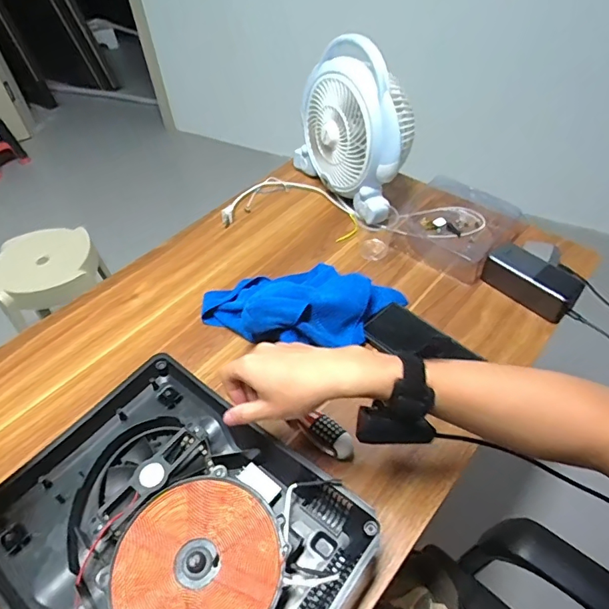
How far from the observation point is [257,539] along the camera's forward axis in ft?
1.435

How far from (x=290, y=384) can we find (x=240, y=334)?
26.2 cm

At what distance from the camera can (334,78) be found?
77.2 cm

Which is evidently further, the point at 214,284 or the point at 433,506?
the point at 214,284

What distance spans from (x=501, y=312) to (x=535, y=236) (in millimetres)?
182

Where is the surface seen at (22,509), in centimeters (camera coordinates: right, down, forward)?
(-29.5, 21.4, 48.2)

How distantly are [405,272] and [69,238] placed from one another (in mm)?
1011

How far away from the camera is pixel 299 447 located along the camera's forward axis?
1.746 ft

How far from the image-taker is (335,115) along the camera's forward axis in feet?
2.576

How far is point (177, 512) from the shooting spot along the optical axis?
0.456m

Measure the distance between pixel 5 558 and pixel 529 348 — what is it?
0.662 meters

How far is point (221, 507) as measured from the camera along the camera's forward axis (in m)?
0.457

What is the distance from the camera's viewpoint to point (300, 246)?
0.799 m

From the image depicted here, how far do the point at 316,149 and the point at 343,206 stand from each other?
0.401 ft

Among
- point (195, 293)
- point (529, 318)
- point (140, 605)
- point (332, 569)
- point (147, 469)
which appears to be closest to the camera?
point (140, 605)

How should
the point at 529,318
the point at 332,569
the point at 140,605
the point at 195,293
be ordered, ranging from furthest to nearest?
1. the point at 195,293
2. the point at 529,318
3. the point at 332,569
4. the point at 140,605

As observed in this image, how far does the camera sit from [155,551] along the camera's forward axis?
0.434m

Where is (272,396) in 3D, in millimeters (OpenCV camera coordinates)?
(-30, 84, 422)

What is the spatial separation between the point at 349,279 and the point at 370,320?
0.064 m

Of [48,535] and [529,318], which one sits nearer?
[48,535]

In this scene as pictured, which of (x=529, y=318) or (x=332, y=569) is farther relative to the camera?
(x=529, y=318)

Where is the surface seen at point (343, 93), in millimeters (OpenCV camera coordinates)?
(64, -348, 760)

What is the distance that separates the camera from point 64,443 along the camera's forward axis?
52.4 centimetres
